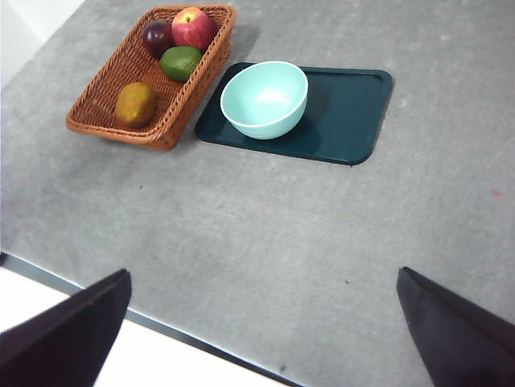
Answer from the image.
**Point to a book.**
This photo doesn't show any book.

**How far away does the green fruit at pixel column 179, row 61 sit from the point where this was shot (inches)? Answer in a sentence.**
It's 22.4 inches away.

**What's the mint-green bowl's width (inches)? Answer in a sentence.**
I'd put it at 4.7 inches.

**Give a pixel on a dark purple fruit, and its distance along the optical axis in inches.**
column 158, row 36, 23.9 inches

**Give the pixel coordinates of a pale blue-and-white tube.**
I'd need a view that shows the pale blue-and-white tube, and this one doesn't.

